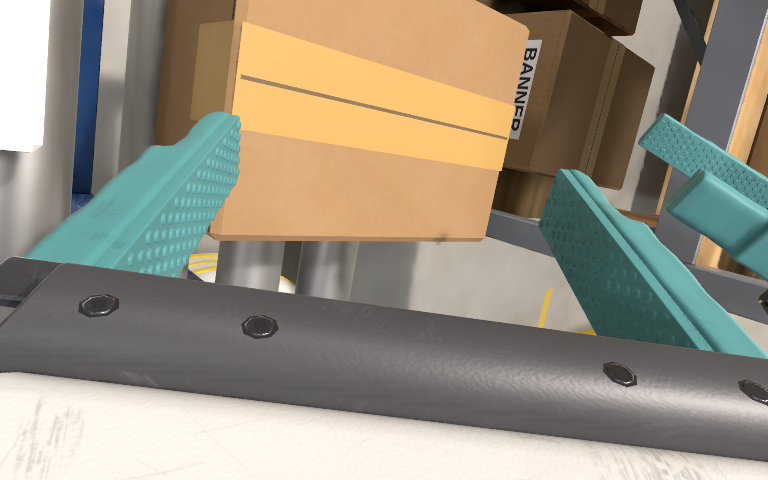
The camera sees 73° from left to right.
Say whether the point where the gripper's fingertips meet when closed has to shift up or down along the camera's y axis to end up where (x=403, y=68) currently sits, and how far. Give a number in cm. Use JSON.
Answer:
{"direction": "up", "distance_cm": 7.7}

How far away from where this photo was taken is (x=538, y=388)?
68mm

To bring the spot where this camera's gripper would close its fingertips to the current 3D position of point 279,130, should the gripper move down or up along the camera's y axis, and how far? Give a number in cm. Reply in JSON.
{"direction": "up", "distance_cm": 3.2}

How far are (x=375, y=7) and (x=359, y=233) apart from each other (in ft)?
0.415

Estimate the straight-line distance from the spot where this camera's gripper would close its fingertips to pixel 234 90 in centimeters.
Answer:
10.5

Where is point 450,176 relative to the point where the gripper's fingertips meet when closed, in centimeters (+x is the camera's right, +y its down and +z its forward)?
(4.1, -2.0, 16.9)

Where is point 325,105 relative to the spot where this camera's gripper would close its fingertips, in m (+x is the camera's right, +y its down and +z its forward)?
(-0.036, -0.048, 0.090)

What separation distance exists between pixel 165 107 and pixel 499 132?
0.223 meters

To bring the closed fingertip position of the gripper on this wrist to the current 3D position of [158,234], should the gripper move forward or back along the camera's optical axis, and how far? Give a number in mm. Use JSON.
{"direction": "back", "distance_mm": 73}

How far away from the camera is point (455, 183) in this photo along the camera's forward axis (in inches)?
14.13

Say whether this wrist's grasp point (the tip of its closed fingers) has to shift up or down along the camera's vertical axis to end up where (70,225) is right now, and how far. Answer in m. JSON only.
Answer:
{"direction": "down", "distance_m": 0.021}

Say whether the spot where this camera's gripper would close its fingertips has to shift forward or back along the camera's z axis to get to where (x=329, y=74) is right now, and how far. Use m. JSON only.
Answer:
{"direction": "forward", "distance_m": 0.087}

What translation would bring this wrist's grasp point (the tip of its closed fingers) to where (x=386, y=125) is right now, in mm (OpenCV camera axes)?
(-3, -44, 121)

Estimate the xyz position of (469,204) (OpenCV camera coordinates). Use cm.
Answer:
(6.2, -2.6, 37.5)

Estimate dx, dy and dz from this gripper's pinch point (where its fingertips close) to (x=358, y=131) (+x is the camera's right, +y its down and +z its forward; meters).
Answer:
(-0.019, -0.038, 0.109)

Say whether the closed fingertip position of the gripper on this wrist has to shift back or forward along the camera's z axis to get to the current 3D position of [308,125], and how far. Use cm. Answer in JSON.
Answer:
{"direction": "forward", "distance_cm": 8.7}

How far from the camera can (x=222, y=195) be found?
166 millimetres

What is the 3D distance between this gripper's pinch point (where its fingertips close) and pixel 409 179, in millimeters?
146

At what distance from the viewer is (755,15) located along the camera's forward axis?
48.2 cm

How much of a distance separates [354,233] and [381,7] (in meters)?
0.127
